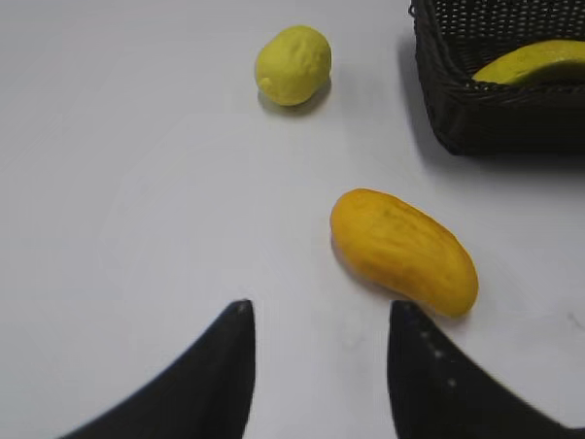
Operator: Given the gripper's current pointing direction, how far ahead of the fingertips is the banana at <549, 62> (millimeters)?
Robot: 361 mm
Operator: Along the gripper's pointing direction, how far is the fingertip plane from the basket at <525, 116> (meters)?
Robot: 0.27 m
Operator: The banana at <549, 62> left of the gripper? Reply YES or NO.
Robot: NO
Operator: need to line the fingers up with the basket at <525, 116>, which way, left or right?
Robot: right
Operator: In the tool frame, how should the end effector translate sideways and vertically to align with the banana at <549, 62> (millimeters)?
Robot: right: 212 mm / up: 44 mm
